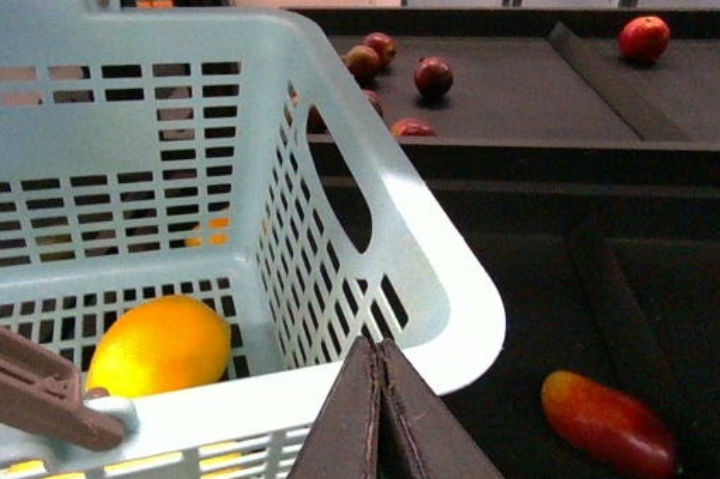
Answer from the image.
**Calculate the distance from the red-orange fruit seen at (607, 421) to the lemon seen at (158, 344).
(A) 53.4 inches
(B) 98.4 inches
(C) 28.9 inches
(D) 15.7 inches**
D

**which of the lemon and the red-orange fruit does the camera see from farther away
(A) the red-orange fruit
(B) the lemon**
A

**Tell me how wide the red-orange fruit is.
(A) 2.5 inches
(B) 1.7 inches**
A

